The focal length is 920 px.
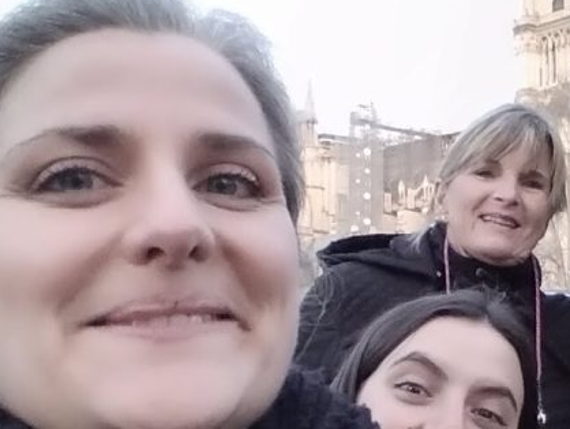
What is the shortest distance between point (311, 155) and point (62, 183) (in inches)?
20.9

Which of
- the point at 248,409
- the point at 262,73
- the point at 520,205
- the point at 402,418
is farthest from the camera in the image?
the point at 520,205

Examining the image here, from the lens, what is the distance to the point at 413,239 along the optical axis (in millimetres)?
2591

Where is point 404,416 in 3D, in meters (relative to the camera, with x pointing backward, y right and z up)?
(-1.74, 0.23, -0.39)

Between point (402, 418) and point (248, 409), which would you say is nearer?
point (248, 409)

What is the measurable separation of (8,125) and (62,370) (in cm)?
29

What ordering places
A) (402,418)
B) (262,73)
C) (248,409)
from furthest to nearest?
1. (402,418)
2. (262,73)
3. (248,409)

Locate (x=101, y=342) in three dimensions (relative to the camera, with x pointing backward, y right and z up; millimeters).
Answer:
(-958, -180, -129)

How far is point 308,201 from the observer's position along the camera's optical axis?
137 cm

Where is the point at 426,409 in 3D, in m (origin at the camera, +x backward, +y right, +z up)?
(-1.75, 0.27, -0.38)

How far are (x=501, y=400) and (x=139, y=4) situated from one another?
3.53ft

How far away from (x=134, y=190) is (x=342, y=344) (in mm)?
1351

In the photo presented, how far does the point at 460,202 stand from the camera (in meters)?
2.45

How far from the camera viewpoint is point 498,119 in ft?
8.18

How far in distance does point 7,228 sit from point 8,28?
0.88 feet

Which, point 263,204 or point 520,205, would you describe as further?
point 520,205

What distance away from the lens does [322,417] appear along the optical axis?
118cm

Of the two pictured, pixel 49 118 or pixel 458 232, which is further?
pixel 458 232

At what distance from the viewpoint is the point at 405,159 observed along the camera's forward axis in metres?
31.7

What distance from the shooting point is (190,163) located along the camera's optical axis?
3.43 feet

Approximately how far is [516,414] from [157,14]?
1121 mm

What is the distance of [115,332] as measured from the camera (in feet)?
3.16

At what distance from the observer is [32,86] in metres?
1.09
